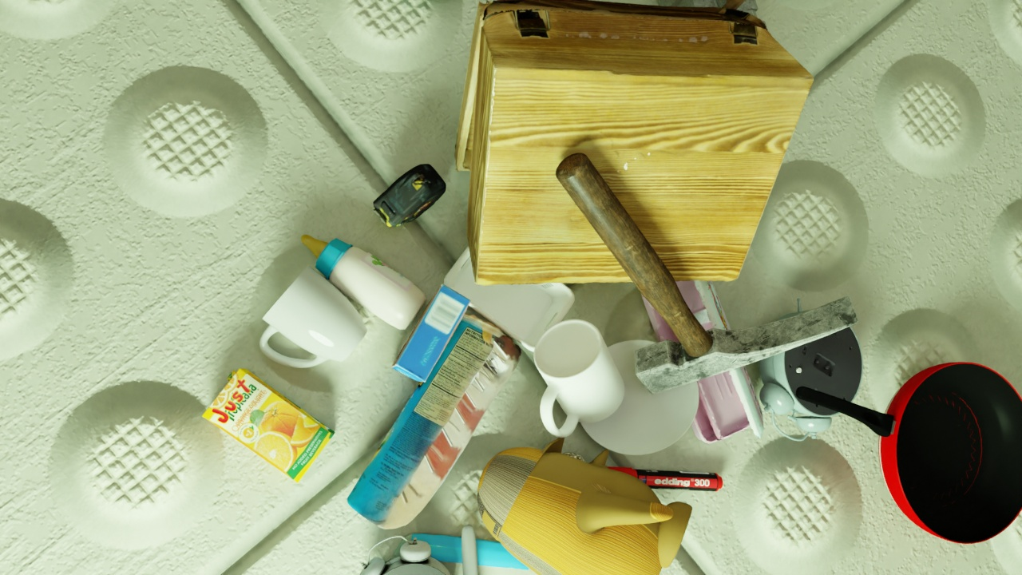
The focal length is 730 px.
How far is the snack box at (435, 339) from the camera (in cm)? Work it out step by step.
Edge pixels: (457, 292), (407, 377)
True span across the view ≈ 9.9 cm
Apparent span = sqrt((457 - 407)^2 + (377 - 292)^2) = 99 px
Distance from the camera = focal length * true span / apparent span = 730 * 9.9 / 99 = 73.0 cm
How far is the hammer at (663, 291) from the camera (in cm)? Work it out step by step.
Edge pixels: (560, 162), (855, 323)
True span across the view ≈ 30.9 cm
Apparent span = sqrt((855 - 560)^2 + (323 - 162)^2) = 336 px
Distance from the camera = focal length * true span / apparent span = 730 * 30.9 / 336 = 67.1 cm
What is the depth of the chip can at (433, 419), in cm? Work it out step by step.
Edge pixels: (498, 329), (373, 522)
True span across the view ≈ 24.1 cm
Apparent span = sqrt((498 - 373)^2 + (522 - 329)^2) = 230 px
Distance from the camera = focal length * true span / apparent span = 730 * 24.1 / 230 = 76.5 cm
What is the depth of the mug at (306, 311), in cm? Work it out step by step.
Edge pixels: (336, 288), (272, 360)
True span across the view ≈ 10.0 cm
Apparent span = sqrt((336 - 272)^2 + (360 - 288)^2) = 96 px
Distance from the camera = focal length * true span / apparent span = 730 * 10.0 / 96 = 76.0 cm
